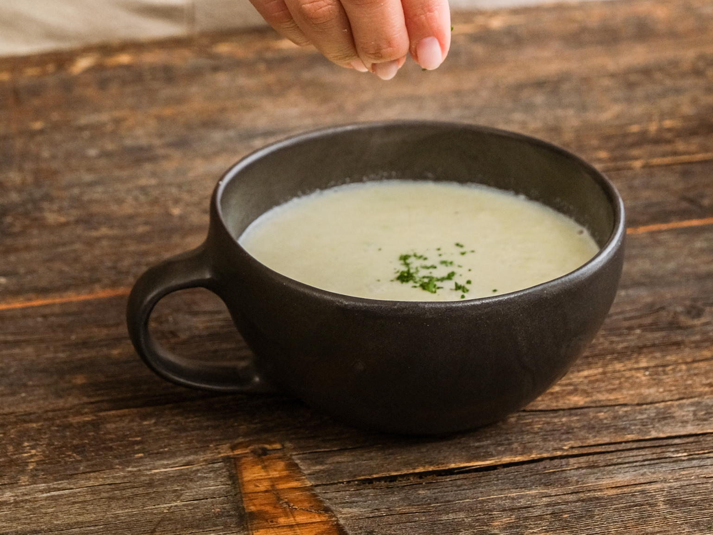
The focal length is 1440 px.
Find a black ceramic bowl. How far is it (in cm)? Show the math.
Location: (395, 334)
Endpoints: (128, 311), (619, 267)
Span in pixels = sqrt((619 - 128)**2 + (311 - 267)**2) = 493 px
True span ~ 14.9 cm
Distance from the camera = focal length * true span / span in pixels = 1440 * 14.9 / 493 = 43.5 cm
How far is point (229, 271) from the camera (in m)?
0.441
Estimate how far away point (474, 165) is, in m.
0.535
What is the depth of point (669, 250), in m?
0.559
